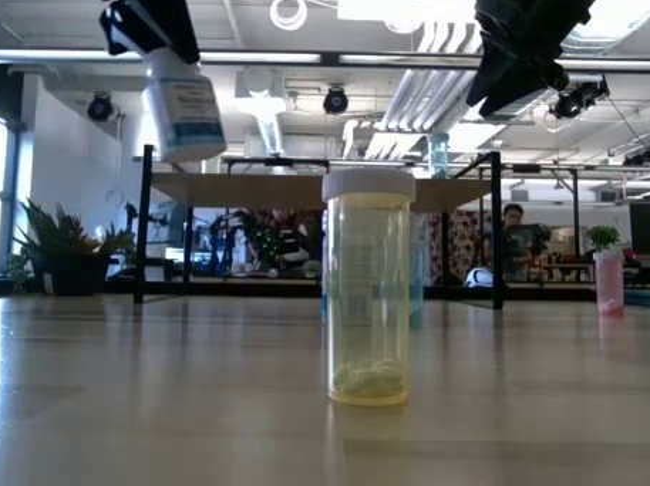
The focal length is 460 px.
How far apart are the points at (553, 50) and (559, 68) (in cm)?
5.0
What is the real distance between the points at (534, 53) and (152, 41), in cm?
43.0
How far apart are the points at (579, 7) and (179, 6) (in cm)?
41.2
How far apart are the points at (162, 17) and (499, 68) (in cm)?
36.4
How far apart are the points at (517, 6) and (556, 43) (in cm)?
9.4
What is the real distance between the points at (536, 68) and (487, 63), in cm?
7.0
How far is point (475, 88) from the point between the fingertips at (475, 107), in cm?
2.9
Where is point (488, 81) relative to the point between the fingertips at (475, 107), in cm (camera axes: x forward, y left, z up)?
-3.6, -0.2, 2.0
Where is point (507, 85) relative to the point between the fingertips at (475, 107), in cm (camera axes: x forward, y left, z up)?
-0.1, -3.7, 2.5
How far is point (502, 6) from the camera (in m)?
0.460
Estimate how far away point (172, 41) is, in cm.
34.6
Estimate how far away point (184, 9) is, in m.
0.347
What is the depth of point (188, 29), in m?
0.351
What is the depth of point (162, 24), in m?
0.341
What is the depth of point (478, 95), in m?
0.538
